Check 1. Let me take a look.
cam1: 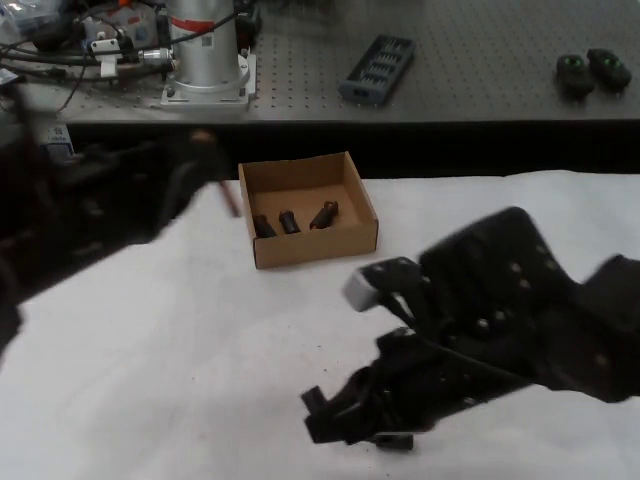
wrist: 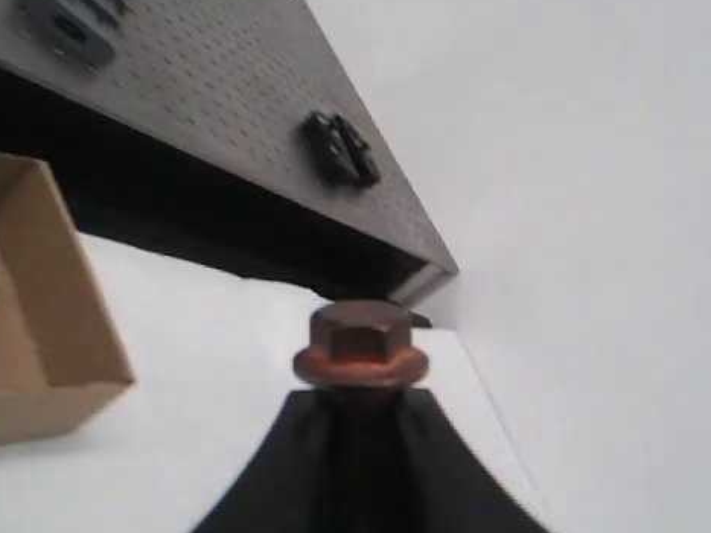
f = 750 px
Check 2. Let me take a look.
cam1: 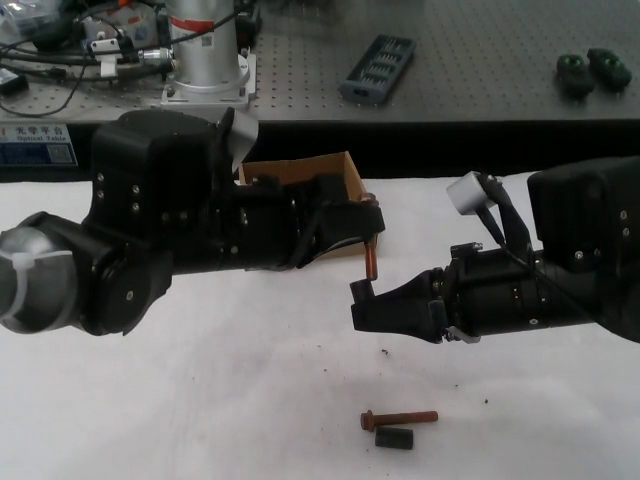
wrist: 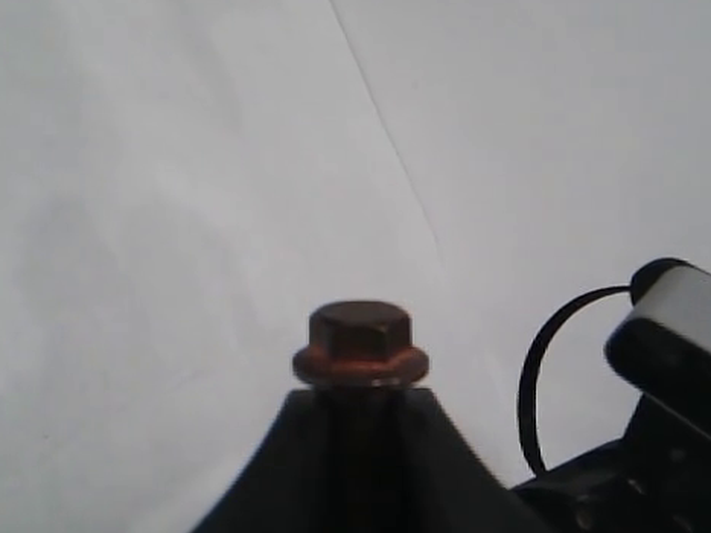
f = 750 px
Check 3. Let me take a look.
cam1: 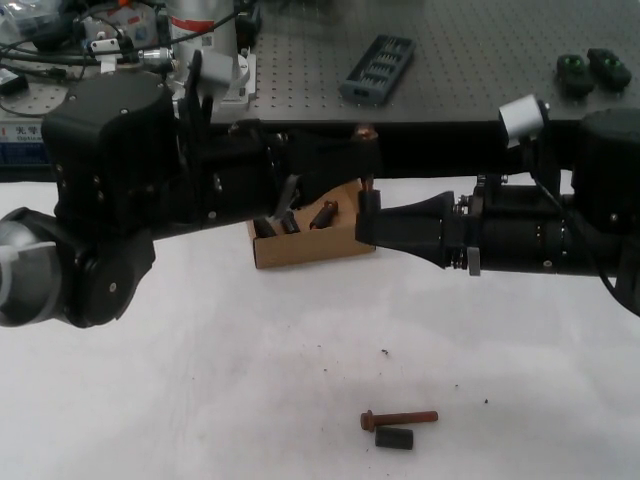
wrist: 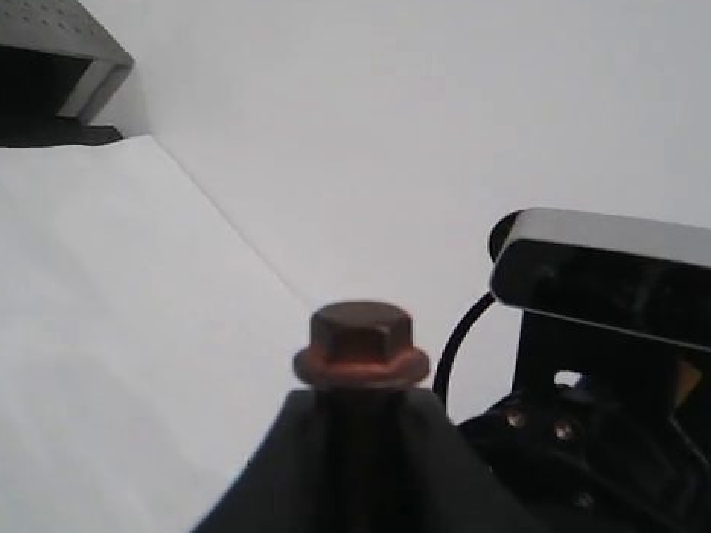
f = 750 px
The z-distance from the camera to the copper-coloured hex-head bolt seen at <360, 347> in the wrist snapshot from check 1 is 4 inches.
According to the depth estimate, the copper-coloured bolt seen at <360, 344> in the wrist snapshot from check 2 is 4 inches from the camera.
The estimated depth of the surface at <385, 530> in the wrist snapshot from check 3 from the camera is 4 inches.
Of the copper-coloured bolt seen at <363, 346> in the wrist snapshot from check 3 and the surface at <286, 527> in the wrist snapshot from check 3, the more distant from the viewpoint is the copper-coloured bolt seen at <363, 346> in the wrist snapshot from check 3.
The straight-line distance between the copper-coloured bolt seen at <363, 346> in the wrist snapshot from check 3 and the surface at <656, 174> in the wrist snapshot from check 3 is 24 inches.
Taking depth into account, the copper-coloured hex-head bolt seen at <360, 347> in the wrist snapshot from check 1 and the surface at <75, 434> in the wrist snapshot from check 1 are 13 inches apart.
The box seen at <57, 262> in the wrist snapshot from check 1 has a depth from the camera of 16 inches.
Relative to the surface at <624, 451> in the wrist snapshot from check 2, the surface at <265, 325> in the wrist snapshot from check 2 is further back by 9 inches.
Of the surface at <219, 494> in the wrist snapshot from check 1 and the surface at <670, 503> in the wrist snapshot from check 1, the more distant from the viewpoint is the surface at <670, 503> in the wrist snapshot from check 1.
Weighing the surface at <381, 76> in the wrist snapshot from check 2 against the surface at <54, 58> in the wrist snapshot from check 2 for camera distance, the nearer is the surface at <54, 58> in the wrist snapshot from check 2.
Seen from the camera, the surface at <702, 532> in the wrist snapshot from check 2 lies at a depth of 7 inches.
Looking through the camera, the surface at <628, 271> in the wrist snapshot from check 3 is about 7 inches away.
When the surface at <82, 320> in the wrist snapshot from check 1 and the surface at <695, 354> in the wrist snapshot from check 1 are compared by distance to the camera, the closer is the surface at <82, 320> in the wrist snapshot from check 1.
